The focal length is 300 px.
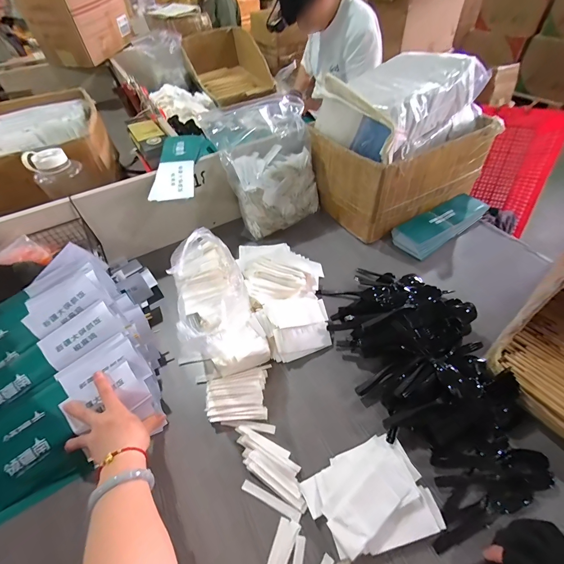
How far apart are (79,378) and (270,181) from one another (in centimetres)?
57.2

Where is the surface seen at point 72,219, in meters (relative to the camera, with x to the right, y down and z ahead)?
(-0.461, -0.138, 0.654)

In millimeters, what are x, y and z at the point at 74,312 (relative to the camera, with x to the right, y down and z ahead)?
(-351, 52, 503)

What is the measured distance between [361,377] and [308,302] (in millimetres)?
175

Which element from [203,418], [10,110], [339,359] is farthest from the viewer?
[10,110]

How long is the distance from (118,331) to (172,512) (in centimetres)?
28.7

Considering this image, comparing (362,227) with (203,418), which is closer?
(203,418)

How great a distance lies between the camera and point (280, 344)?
21.82 inches

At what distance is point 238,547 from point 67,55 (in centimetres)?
204.1

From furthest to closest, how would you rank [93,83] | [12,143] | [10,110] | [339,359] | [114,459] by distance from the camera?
[93,83]
[10,110]
[12,143]
[339,359]
[114,459]

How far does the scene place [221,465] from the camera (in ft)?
1.51

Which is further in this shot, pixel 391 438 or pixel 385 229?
pixel 385 229

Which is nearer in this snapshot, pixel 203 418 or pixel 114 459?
pixel 114 459

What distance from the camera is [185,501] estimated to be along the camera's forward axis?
0.44m

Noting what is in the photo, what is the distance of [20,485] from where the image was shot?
1.467 ft

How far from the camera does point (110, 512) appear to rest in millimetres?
293

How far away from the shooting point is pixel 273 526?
407 mm

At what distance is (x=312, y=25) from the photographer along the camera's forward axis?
1187mm

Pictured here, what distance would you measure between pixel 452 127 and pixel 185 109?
1108 mm

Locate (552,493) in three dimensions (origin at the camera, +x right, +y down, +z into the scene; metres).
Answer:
(0.370, 0.290, 0.407)

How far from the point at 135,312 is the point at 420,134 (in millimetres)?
724

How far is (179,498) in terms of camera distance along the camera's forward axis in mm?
441

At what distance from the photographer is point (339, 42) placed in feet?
3.74
